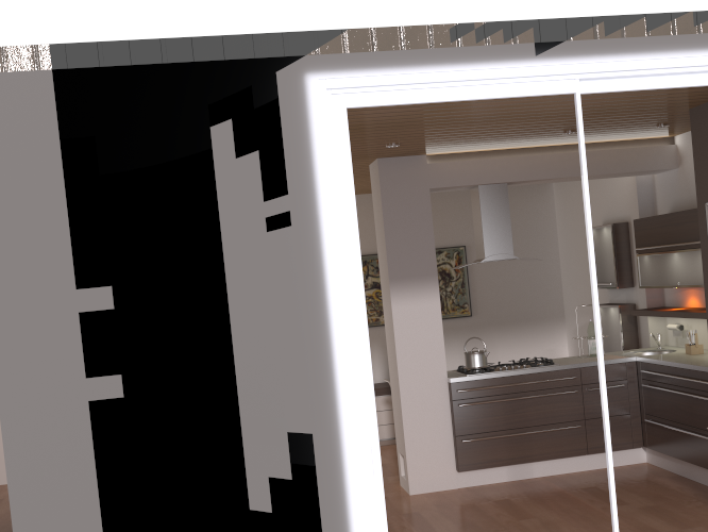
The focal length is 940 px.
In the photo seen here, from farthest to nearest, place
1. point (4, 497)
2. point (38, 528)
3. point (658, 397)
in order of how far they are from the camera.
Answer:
point (4, 497) > point (658, 397) > point (38, 528)

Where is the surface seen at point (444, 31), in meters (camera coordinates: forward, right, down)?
(4.06, 0.39, -1.00)

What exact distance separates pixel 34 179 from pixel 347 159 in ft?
4.14

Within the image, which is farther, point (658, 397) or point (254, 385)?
point (658, 397)

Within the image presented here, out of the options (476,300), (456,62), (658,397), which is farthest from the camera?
(476,300)

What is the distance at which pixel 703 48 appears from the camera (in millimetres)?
4234

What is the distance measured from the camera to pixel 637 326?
28.1ft

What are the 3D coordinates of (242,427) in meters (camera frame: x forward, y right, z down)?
(3.89, -0.46, 0.67)

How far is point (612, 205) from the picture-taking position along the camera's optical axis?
8.89 meters

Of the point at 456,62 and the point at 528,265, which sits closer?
the point at 456,62

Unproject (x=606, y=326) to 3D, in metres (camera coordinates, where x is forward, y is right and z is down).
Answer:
(8.86, 2.40, 0.57)

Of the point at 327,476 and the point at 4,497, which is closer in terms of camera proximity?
the point at 327,476

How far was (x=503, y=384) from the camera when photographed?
753 centimetres

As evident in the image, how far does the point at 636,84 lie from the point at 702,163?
238 centimetres

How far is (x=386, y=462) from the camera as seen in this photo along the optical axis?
8.93 metres

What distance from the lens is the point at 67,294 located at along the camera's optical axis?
3807 mm

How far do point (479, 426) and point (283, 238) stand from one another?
4.04 metres

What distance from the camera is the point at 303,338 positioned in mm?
3936

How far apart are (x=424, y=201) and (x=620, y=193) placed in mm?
2214

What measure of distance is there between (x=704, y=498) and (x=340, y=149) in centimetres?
409

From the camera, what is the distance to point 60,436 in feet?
12.4

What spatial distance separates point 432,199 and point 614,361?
3.52 meters

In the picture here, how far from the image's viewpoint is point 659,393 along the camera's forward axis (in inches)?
288
